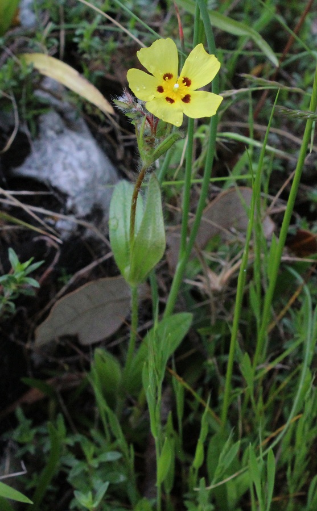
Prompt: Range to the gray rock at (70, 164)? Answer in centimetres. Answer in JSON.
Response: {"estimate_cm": 19.5}

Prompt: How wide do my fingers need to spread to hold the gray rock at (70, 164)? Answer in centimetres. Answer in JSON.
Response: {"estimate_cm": 1.7}

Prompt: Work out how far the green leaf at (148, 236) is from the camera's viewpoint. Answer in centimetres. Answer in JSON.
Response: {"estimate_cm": 15.3}

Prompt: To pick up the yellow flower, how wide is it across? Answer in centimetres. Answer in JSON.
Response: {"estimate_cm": 1.8}

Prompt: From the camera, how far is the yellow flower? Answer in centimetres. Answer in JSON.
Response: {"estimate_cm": 14.1}

